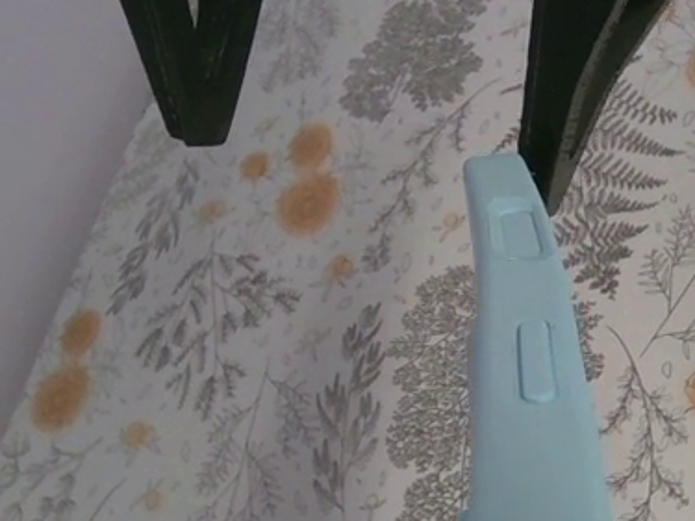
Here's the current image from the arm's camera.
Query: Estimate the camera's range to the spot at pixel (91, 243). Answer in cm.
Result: 54.8cm
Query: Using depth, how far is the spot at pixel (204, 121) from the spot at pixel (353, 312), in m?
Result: 0.219m
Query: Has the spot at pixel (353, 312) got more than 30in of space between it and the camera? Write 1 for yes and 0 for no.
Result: 0
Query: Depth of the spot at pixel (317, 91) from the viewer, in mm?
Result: 515mm
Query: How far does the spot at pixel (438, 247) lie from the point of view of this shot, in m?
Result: 0.414m
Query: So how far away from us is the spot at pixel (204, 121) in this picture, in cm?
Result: 21.5cm
